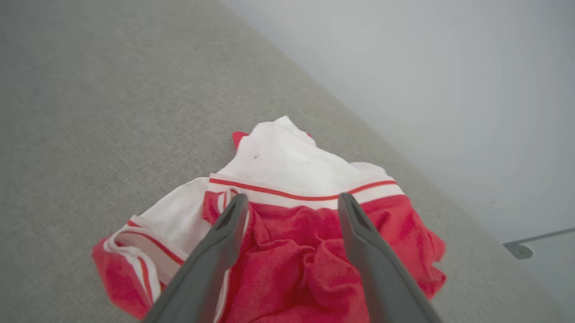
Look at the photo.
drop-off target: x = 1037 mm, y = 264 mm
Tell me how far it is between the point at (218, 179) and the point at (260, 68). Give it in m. 0.19
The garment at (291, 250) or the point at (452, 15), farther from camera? point at (452, 15)
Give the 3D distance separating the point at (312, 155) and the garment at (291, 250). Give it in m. 0.09
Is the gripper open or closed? It is open.
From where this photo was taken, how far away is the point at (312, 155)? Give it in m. 0.20
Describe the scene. A crumpled piece of red and white fabric with striped trim lies on a plain grey surface. Two dark gripper fingers reach in from the bottom edge, over the fabric. A pale, plain area fills the upper right, with a thin grey object at the right edge.
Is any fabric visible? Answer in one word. Yes
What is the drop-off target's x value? The drop-off target's x value is 1037 mm.
